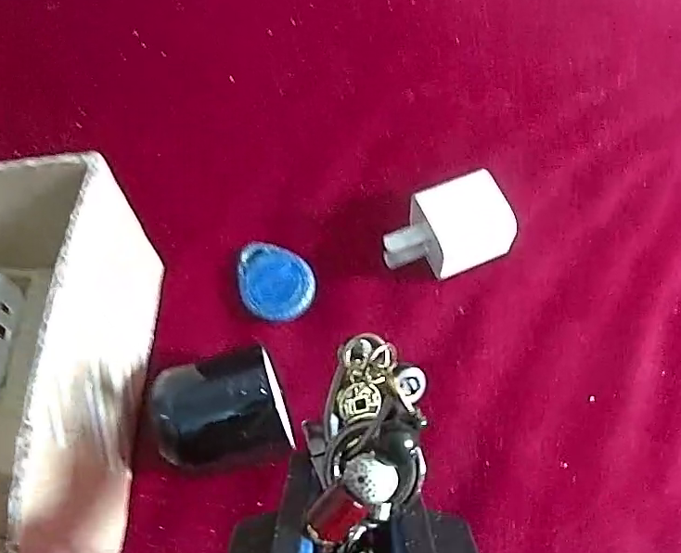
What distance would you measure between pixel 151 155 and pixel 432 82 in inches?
5.05

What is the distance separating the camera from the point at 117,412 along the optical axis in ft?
0.543

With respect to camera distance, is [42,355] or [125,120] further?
[125,120]

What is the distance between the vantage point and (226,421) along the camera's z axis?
0.514ft

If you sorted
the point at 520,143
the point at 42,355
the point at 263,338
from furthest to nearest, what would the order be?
the point at 520,143, the point at 263,338, the point at 42,355

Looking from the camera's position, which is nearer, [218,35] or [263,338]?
[263,338]

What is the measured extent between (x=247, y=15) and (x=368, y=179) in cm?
12.2

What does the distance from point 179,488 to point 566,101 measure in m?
0.229

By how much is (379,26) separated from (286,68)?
53 millimetres

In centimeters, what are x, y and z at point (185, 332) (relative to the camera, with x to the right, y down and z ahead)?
(-5.6, 2.0, 20.0)

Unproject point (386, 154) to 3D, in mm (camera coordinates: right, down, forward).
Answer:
(19, -50, 229)

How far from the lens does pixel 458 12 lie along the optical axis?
267 mm

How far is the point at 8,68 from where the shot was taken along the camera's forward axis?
0.882 feet

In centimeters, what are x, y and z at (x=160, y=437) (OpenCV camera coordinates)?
(-5.3, 4.7, 15.7)

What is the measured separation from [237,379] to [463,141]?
0.453 ft

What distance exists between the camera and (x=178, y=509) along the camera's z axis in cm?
17.4

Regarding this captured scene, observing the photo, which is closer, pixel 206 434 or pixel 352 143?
pixel 206 434

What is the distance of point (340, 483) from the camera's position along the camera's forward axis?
88mm

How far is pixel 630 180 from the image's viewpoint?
0.728ft

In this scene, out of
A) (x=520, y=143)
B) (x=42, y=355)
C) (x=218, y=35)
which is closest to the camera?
(x=42, y=355)

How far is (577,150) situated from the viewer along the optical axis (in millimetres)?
228

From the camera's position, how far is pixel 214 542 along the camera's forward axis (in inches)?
6.68

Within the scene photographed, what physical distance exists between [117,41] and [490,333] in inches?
9.31
